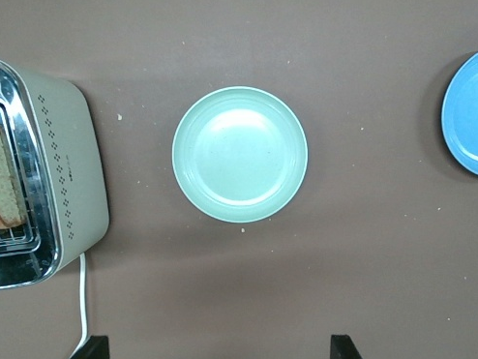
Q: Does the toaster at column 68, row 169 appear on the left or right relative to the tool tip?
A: My answer: left.
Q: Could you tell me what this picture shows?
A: A pale toaster holding bread sits at the left of a grey-brown surface, with a pale green plate in the middle and a round blue item partly visible at the right.
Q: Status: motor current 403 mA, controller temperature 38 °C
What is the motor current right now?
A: 403 mA
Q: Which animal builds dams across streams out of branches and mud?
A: The beaver
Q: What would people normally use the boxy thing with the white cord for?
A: Toasting bread
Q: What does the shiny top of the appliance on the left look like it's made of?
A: Polished metal
